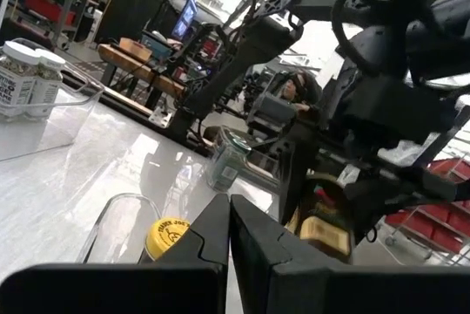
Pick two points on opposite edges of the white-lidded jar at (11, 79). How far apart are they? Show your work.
Real size ≈ 10.9 cm
Endpoints: (2, 114), (22, 44)
Size in the image = √((22 − 2)² + (114 − 44)²) = 73 px
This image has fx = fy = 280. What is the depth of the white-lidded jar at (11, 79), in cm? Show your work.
Distance = focal length × real size / size in the image = 280 × 10.9 / 73 = 41.8 cm
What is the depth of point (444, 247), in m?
3.345
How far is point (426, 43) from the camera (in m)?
0.211
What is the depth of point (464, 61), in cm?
19.7
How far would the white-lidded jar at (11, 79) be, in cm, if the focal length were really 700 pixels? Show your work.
Distance = focal length × real size / size in the image = 700 × 10.9 / 73 = 104.5 cm
